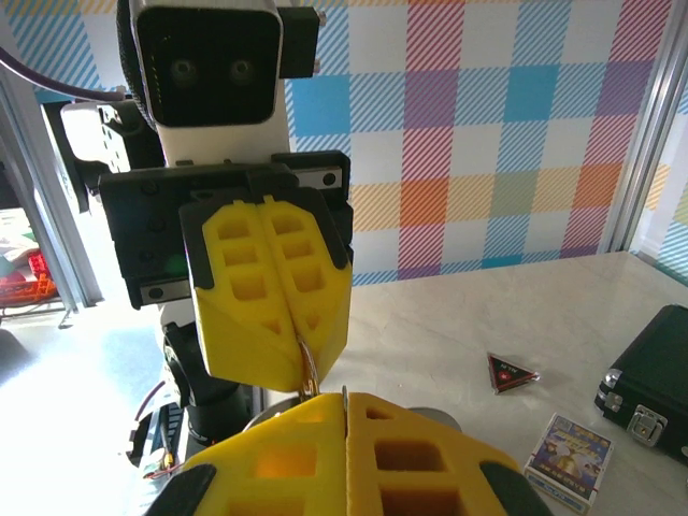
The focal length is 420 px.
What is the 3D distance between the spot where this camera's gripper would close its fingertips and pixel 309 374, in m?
0.026

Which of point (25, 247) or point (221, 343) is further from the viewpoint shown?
point (25, 247)

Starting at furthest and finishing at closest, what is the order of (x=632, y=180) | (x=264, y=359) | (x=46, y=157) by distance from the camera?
(x=632, y=180) → (x=46, y=157) → (x=264, y=359)

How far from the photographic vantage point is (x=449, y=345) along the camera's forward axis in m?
0.593

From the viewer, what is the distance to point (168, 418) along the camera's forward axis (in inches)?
19.59

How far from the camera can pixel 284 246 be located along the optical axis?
139 mm

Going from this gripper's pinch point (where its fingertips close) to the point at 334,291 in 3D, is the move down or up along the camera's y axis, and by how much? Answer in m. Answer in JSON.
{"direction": "up", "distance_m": 0.025}

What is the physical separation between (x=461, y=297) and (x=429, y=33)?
1.339 feet

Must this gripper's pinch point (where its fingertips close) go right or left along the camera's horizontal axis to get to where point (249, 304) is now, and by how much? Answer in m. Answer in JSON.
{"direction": "left", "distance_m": 0.027}

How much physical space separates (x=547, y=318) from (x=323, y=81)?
49.1cm

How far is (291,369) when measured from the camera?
0.384ft

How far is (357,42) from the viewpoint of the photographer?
1.989ft

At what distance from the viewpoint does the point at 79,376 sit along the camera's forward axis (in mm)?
558

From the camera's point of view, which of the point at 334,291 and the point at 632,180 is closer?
the point at 334,291

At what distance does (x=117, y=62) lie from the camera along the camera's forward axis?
0.569 m

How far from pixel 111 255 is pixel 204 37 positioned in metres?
0.657

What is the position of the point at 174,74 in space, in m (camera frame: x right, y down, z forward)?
(-0.051, -0.057, 0.129)

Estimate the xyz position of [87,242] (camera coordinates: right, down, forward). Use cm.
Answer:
(-40.1, -2.7, 66.8)

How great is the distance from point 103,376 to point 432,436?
0.600 m

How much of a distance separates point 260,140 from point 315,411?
12.5 cm

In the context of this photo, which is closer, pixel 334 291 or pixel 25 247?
pixel 334 291

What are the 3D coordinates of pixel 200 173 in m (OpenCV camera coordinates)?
(-0.052, -0.032, 0.158)

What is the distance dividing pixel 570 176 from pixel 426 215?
0.937ft

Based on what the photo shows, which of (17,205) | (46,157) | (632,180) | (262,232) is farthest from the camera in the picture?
(17,205)

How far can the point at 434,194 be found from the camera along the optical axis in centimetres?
74.6

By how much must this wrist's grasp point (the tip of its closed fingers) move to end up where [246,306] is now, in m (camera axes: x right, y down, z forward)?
(-0.028, -0.021, 0.029)

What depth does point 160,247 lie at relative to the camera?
16.5 centimetres
